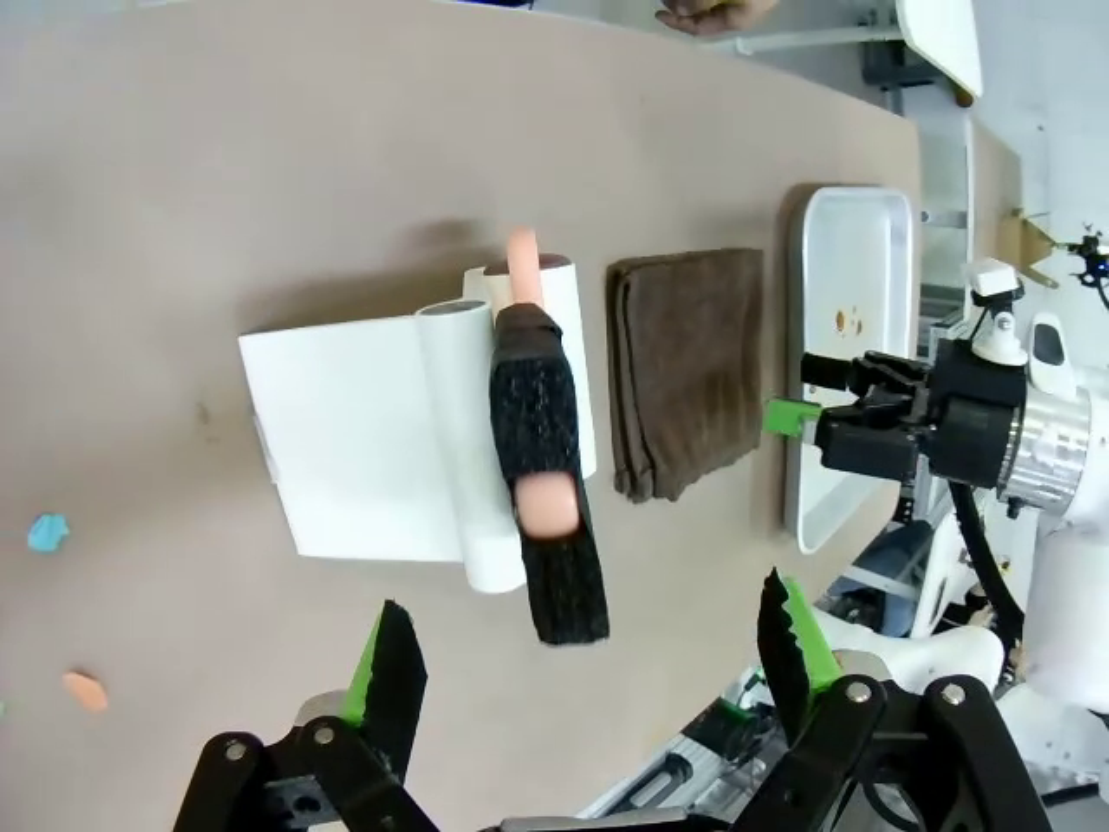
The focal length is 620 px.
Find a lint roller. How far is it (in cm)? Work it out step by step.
Pixel: (531, 479)
Edges: (494, 445), (578, 432)
Size in pixels = sqrt((578 - 494)^2 + (445 - 432)^2) = 85 px
Real size ≈ 2.0 cm
Distance from the camera = focal length * real size / size in pixels = 620 * 2.0 / 85 = 14.6 cm
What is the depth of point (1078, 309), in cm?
240.4
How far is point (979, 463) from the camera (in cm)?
30.5
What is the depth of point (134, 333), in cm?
20.0
